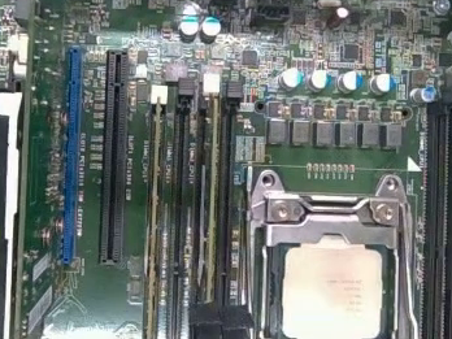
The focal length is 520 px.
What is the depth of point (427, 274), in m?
0.229
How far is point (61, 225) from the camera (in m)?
0.203
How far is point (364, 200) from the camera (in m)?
0.225
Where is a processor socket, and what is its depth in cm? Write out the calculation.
Pixel: (333, 285)
Endpoints: (248, 273), (412, 273)
Span in pixels = 412 − 248 = 164 px
True span ≈ 7.3 cm
Depth = focal length × true span / span in pixels = 520 × 7.3 / 164 = 23.1 cm
